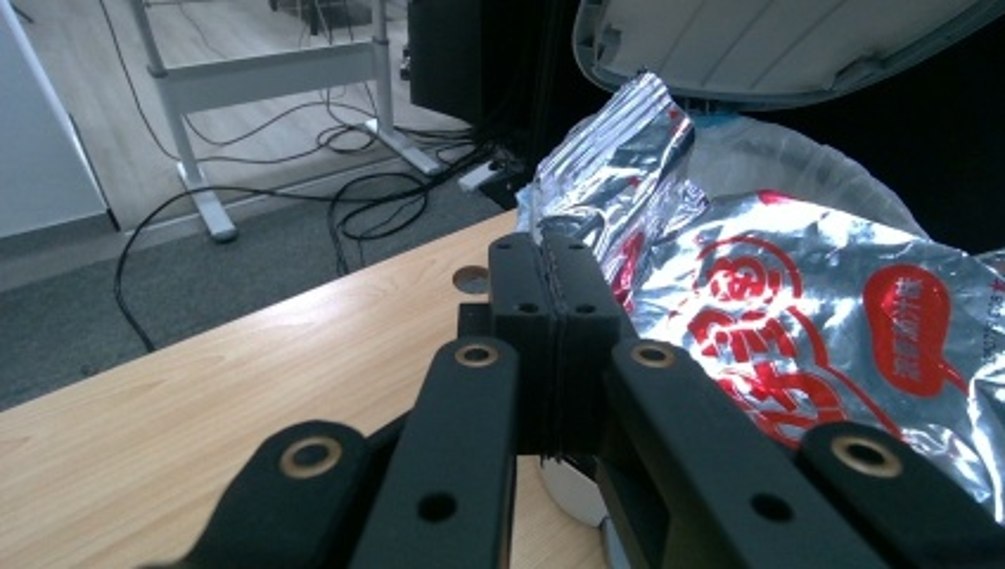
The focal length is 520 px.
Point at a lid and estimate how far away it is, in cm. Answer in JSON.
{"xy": [740, 53], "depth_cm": 30.6}
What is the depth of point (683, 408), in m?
0.065
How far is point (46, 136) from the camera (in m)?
1.406
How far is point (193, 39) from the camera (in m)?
2.727
